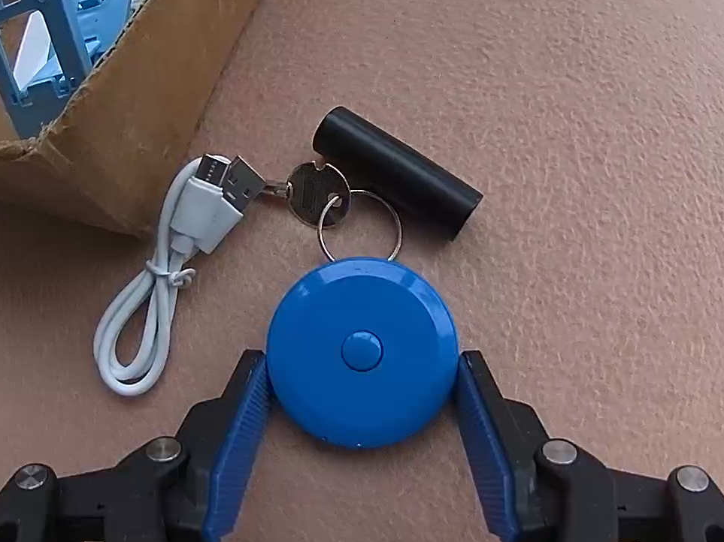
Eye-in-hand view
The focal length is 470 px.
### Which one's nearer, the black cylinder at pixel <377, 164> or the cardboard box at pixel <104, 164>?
cardboard box

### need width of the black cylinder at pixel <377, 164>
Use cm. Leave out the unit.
1.7

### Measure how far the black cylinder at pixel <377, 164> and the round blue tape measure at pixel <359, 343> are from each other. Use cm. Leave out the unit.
5.2

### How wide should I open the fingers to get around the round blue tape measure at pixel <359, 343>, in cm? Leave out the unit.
4.9

